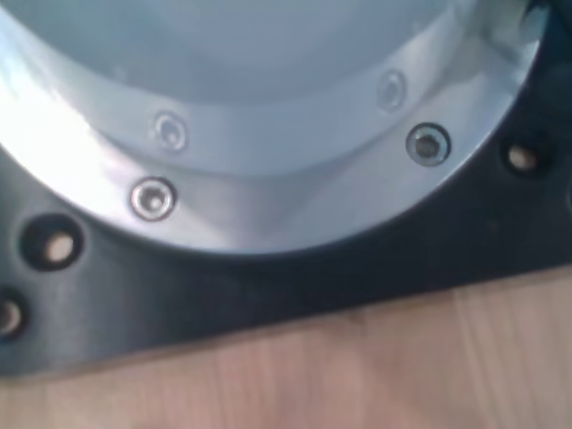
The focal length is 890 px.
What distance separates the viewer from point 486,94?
0.15m

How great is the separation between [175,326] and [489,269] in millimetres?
64

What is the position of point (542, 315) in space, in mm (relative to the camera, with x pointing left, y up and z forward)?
(-52, -21, 179)

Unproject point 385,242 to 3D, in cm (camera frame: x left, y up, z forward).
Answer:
(-1.9, -0.5, 16.6)

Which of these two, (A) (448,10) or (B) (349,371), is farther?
(B) (349,371)

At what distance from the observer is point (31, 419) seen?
0.584 feet

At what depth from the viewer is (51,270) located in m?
0.18

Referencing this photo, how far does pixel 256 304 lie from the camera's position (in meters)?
0.18

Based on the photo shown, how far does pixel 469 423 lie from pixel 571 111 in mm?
66

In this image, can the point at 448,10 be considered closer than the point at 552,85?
Yes

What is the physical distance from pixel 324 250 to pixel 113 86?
6.7 cm

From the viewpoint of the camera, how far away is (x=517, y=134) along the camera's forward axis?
6.61 inches

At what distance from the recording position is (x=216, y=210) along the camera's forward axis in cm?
16.2

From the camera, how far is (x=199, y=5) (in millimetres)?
83

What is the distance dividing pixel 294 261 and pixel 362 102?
59mm

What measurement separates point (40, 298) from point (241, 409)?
45 mm

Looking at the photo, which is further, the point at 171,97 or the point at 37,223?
the point at 37,223

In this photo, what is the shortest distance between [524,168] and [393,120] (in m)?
0.05

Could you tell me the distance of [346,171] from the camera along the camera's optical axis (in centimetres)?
14.5

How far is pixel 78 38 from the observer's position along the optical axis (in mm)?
97

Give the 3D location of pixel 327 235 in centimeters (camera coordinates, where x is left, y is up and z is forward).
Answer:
(-0.8, -0.4, 16.3)
